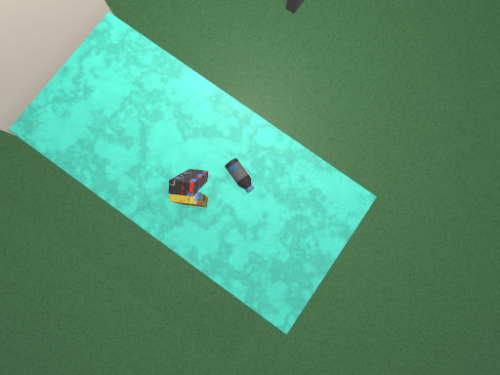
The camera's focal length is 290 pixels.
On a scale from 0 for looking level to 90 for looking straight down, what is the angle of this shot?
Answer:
83 deg
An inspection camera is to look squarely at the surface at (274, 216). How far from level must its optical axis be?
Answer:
90 deg
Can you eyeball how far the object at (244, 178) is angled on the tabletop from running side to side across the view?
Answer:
55 deg
